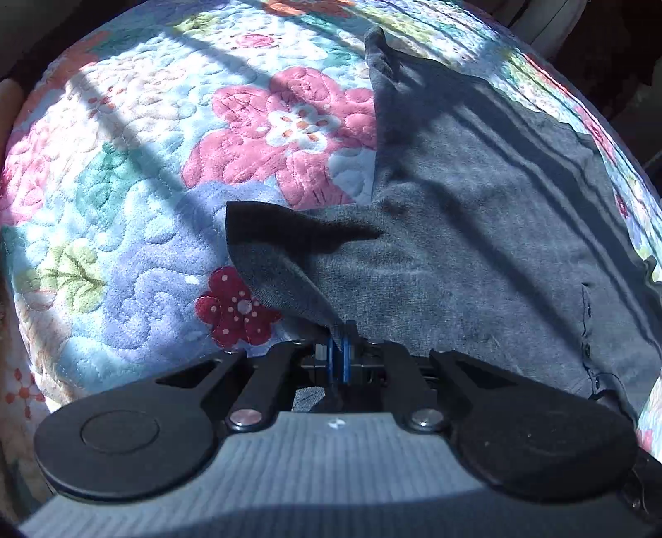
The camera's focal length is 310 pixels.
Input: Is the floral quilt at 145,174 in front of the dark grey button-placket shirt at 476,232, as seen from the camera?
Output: yes
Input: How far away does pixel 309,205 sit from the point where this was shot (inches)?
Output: 7.5 in
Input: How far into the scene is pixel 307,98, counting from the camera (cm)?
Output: 22.7 cm
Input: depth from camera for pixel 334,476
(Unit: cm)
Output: 4.5 cm
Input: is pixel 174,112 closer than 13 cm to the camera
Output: no
